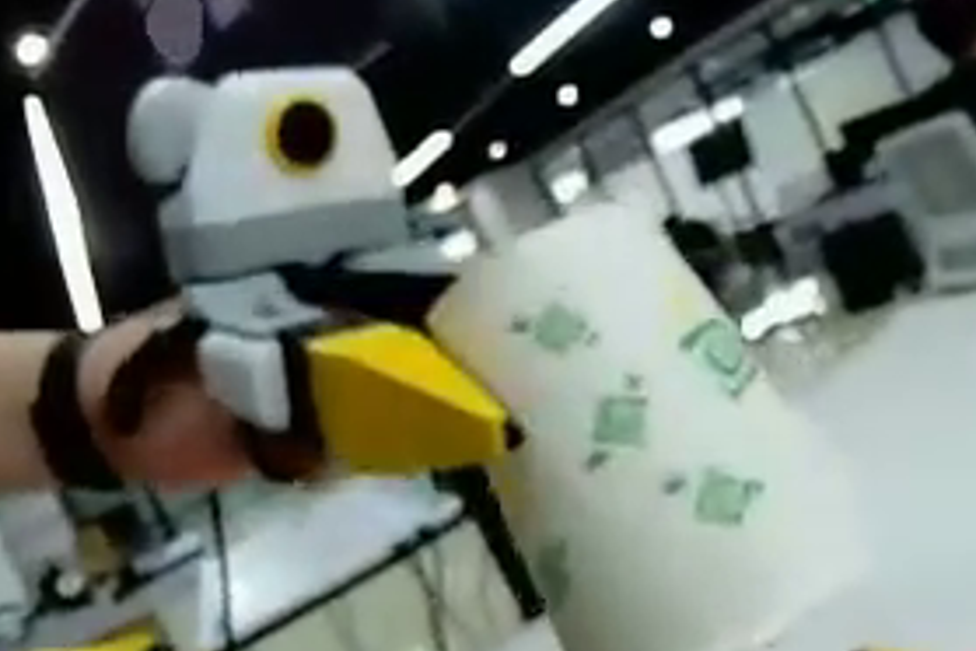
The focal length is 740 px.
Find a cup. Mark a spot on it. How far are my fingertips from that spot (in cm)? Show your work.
Where the fingertips would meet: pixel (562, 634), depth ≈ 12.8 cm
Cup: pixel (655, 456), depth ≈ 12.0 cm
Forward = object depth - fingertip depth = 12.0 - 12.8 = -0.8 cm
Right of the fingertips ≈ 1.4 cm
Down from the fingertips ≈ -3.5 cm
Distance = √(forward² + right² + down²) = √((-0.8)² + 1.4² + (-3.5)²) = 3.9 cm
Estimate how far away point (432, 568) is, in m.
0.64
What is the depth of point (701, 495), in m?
0.12
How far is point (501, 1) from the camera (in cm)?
440.3
